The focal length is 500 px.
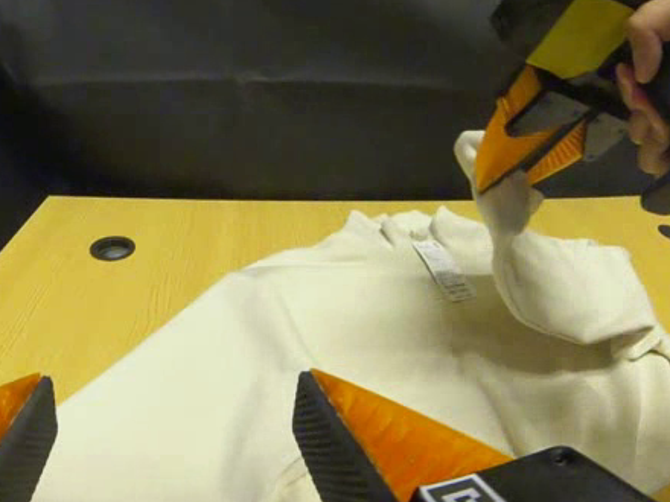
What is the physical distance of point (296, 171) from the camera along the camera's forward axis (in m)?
0.635

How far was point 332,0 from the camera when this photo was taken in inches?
20.38

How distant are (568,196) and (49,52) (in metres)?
0.794

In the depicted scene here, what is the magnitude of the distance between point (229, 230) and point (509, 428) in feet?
1.308

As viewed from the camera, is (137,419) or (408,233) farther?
(408,233)

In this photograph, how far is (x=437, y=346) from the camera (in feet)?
1.371

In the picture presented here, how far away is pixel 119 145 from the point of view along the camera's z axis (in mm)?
577

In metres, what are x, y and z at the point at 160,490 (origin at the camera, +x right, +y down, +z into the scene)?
(-0.091, 0.171, 0.253)

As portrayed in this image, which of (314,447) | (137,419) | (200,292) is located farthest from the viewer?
(200,292)

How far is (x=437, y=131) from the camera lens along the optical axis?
0.633 metres

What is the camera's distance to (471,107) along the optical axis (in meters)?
0.620

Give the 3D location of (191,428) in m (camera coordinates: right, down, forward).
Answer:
(-0.087, 0.137, 0.298)

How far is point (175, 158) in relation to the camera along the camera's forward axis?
1.971 ft

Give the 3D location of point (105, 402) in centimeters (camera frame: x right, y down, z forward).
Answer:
(-15.3, 12.9, 30.5)

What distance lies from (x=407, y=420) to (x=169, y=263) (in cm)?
42.1

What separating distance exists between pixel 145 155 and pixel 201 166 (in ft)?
0.255

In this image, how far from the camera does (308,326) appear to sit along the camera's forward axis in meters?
0.419

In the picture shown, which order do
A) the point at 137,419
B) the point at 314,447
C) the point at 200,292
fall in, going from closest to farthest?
the point at 314,447 → the point at 137,419 → the point at 200,292

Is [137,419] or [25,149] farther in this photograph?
[25,149]

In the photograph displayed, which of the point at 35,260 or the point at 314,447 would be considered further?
the point at 35,260

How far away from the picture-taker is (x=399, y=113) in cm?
61.0

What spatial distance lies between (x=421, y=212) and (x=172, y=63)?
1.276 feet

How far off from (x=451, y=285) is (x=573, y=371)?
6.76 inches
